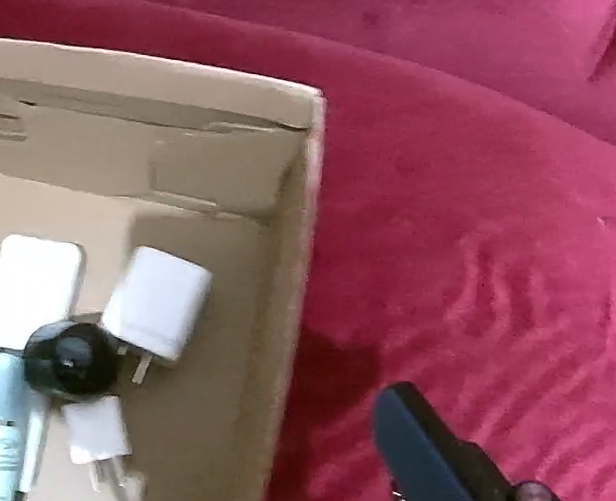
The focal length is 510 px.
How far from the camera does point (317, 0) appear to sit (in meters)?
0.367

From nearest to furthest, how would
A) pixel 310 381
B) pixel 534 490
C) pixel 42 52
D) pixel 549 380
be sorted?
pixel 534 490
pixel 42 52
pixel 310 381
pixel 549 380

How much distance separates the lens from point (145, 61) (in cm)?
18.8

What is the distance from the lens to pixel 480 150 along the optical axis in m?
0.365

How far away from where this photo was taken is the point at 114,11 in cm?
36.1

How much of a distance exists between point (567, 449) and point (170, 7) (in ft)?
1.447

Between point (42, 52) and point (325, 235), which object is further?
point (325, 235)

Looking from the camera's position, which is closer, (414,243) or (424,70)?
(414,243)

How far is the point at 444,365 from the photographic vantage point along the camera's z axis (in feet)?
0.956

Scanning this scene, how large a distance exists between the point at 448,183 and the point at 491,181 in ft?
0.128

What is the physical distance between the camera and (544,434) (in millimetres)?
291

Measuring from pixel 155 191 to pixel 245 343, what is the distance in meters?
0.098

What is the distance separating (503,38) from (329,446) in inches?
12.95

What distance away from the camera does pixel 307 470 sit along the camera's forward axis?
0.253 metres

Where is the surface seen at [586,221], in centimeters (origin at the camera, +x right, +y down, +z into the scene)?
(22.4, -2.0, 36.3)

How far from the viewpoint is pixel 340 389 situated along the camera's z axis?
0.273 meters

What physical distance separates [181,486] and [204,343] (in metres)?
0.076

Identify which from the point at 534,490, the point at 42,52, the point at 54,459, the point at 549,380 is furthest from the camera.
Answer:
the point at 549,380

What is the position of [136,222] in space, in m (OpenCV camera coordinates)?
(-0.097, -0.016, 0.279)

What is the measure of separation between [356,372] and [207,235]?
0.114 m

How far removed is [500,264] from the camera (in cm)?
32.6

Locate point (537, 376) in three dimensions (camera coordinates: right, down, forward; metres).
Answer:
(0.152, 0.079, 0.303)
